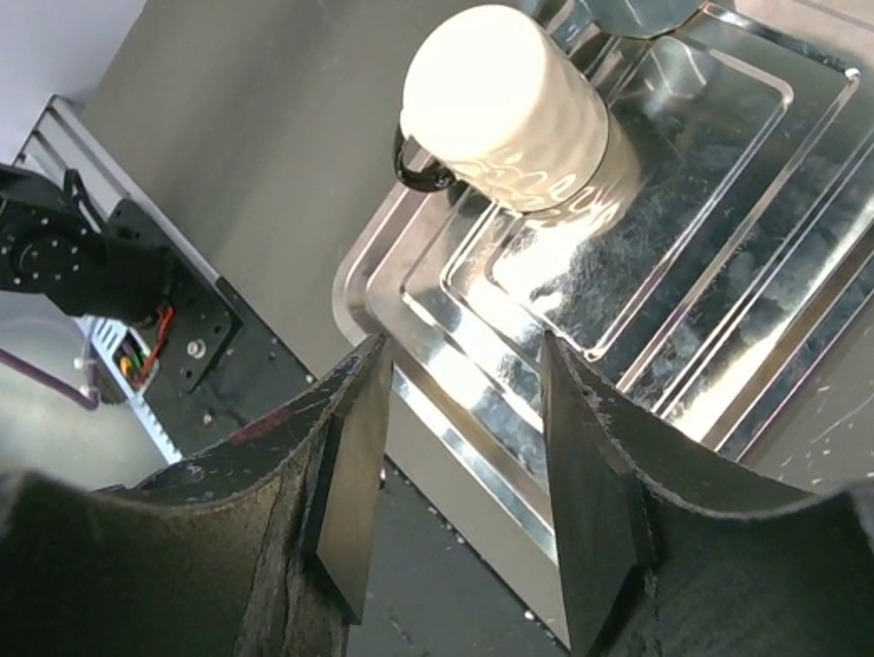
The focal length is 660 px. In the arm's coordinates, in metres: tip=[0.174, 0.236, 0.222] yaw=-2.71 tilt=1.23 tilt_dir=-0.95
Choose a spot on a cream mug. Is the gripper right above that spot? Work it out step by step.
Cream mug: at (509, 119)
Spot straight below the gripper: (667, 413)
Error right in the image ≈ -0.042 m
Error up in the image ≈ 0.131 m
Image right, in the arm's axes = (cos(yaw), sin(yaw)) = (cos(-2.71), sin(-2.71)) = (-0.908, -0.418)
Image up, in the arm's axes = (-sin(yaw), cos(yaw)) = (0.418, -0.908)
Move = error right · image right + error up · image up = -0.042 · (-0.908, -0.418) + 0.131 · (0.418, -0.908) = (0.093, -0.101) m
Goal = tip + move = (0.174, 0.236) + (0.093, -0.101) = (0.267, 0.135) m
Length of the move = √(0.093² + (-0.101)²) = 0.137 m
Lined up (within 0.02 m)? 0.137 ≥ 0.02, so no
